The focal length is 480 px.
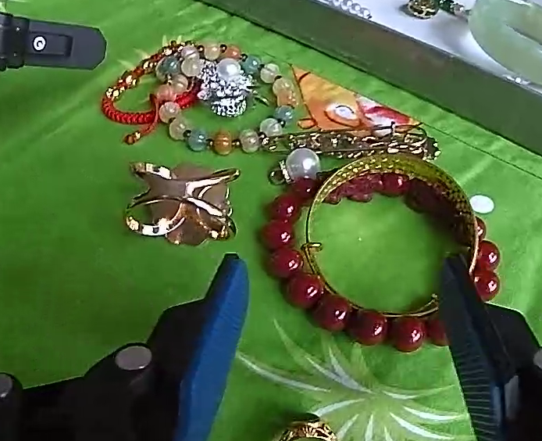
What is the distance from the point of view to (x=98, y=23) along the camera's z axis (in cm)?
28.4

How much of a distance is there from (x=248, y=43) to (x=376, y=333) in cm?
18.3

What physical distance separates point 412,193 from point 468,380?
10.3 centimetres

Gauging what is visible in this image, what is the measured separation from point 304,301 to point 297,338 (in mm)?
12

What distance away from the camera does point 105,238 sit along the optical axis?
178 mm

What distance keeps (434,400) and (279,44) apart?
20.3cm

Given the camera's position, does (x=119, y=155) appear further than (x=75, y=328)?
Yes

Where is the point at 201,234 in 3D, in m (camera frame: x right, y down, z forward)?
(-0.025, 0.006, 0.175)

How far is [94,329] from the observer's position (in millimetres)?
155

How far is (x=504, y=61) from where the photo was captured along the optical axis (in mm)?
221

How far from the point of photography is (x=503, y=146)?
0.659 feet

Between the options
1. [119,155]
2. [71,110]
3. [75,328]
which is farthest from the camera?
[71,110]

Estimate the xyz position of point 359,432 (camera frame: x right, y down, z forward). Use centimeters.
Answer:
(2.4, 6.3, 13.1)

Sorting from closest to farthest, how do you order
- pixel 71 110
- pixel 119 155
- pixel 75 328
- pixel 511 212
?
pixel 75 328, pixel 511 212, pixel 119 155, pixel 71 110

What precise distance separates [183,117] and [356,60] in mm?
94

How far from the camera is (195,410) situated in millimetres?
79

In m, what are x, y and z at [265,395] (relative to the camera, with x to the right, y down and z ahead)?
(-0.003, 0.053, 0.139)

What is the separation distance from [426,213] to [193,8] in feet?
0.683

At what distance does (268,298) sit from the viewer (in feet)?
0.530

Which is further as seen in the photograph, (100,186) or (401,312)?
(100,186)

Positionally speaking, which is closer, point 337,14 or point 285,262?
point 285,262

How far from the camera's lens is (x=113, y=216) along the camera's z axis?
0.185 m

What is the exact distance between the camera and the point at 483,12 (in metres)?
0.226
